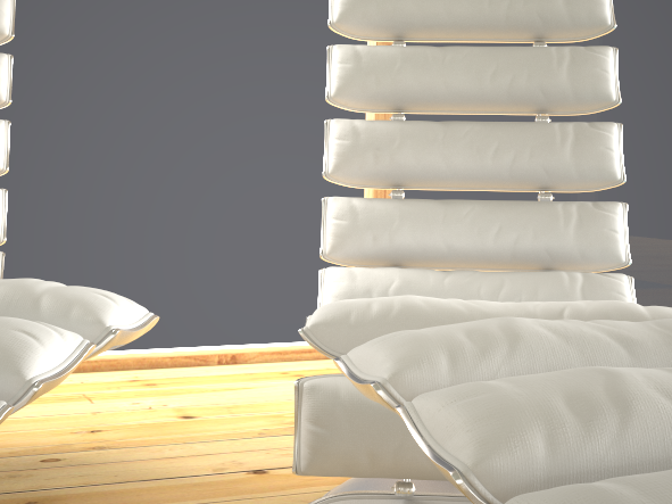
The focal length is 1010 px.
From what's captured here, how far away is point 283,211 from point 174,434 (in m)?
0.99

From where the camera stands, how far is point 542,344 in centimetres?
87

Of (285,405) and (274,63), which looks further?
(274,63)

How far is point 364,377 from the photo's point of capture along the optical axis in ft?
2.82

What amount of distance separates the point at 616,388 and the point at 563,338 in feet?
0.53

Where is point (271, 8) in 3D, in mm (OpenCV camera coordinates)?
(-190, -714, 2924)

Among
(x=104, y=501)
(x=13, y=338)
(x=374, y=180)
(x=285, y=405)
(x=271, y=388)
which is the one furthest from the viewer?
(x=271, y=388)

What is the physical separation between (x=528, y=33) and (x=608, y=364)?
4.14 ft

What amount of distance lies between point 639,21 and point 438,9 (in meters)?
1.70

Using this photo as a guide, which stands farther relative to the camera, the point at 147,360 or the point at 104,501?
the point at 147,360

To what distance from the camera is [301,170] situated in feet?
9.85

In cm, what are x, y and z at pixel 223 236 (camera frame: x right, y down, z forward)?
(-33, -5, 292)

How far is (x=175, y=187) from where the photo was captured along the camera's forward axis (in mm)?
2856

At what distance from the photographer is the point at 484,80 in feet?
6.35

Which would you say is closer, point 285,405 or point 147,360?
point 285,405

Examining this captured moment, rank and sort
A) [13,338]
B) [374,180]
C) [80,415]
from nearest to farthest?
1. [13,338]
2. [374,180]
3. [80,415]

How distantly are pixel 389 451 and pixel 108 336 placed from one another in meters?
0.40

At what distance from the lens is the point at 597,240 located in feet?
6.05

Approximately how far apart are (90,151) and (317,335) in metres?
1.59

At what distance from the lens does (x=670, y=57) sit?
3.50 m

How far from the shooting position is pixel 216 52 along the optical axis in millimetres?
2870

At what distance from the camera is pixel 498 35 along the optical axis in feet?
6.65

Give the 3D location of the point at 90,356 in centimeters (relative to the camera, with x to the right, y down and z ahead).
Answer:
(-26, 11, 106)
